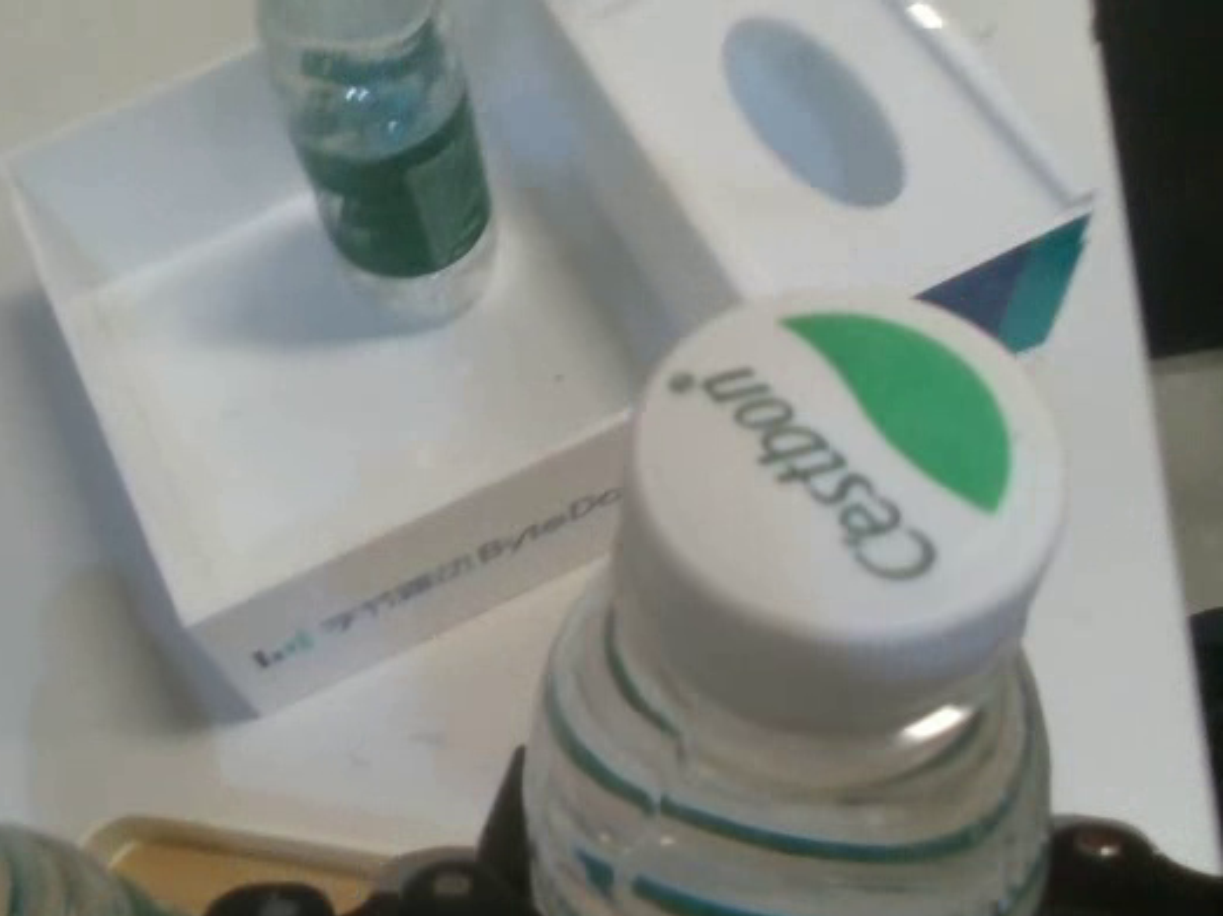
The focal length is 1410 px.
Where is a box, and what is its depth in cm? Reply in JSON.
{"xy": [350, 481], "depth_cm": 49.8}
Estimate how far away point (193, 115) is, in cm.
50.0
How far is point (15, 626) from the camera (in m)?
0.49
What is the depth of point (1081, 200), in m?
0.42
